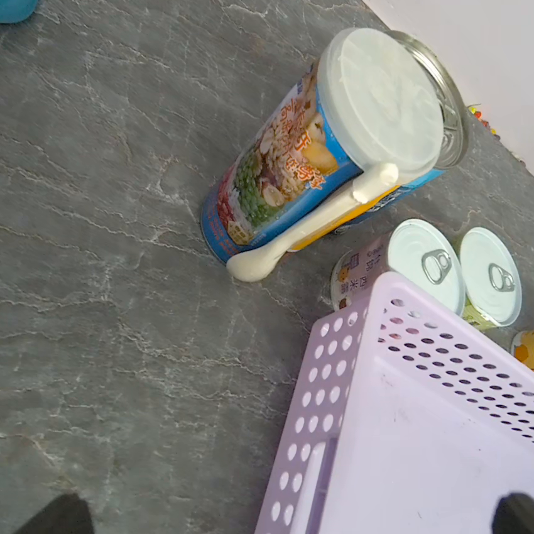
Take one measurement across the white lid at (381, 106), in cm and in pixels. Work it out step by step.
Physical size ≈ 6.4 cm
Edge pixels: (335, 36), (425, 172)
Size in the image = sqrt((425 - 335)^2 + (172 - 36)^2) = 163 px
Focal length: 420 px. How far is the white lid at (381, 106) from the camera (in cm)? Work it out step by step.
Depth = focal length * physical size / size in the image = 420 * 6.4 / 163 = 16.5 cm
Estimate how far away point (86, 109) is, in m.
0.257
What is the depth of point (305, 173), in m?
0.192
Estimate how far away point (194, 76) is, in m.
0.306
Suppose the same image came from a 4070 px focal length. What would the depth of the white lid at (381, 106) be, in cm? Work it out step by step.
Depth = focal length * physical size / size in the image = 4070 * 6.4 / 163 = 159.8 cm
